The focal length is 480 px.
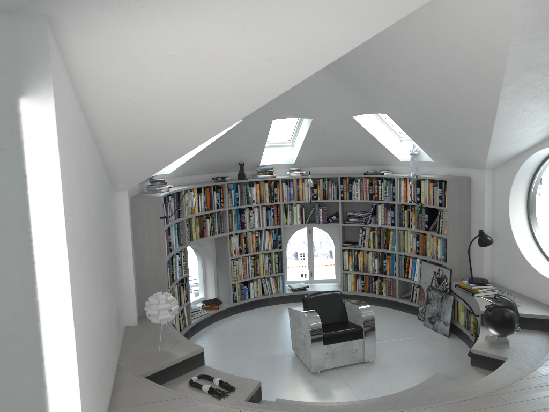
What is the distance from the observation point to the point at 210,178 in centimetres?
729

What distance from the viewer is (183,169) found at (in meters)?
6.60

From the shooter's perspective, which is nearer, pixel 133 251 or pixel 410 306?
pixel 133 251

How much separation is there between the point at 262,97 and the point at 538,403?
116 inches

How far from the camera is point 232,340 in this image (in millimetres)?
6355

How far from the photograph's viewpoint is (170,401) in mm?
3632

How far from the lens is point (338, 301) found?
5946mm

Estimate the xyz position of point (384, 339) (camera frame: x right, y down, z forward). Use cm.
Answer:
(143, 193, 622)

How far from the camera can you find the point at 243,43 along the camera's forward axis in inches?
110

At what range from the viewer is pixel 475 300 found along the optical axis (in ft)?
18.3

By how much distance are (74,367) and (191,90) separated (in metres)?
1.84

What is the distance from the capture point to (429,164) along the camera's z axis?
6901mm

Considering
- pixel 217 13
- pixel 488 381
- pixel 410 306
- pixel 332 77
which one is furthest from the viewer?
pixel 410 306

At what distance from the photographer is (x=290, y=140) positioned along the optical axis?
25.0 feet

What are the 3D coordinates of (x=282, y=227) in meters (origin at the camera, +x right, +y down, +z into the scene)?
(0.13, 0.57, 7.58)

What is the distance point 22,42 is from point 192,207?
440cm

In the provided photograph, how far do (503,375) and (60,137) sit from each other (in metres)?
4.01

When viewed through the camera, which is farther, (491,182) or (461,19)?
(491,182)

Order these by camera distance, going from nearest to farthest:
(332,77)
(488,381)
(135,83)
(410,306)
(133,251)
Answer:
(135,83), (488,381), (133,251), (332,77), (410,306)

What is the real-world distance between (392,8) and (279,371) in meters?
4.21

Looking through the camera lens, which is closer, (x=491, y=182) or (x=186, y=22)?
(x=186, y=22)

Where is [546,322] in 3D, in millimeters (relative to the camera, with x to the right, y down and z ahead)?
(2867, 1376, 5018)

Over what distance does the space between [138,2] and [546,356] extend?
421 cm
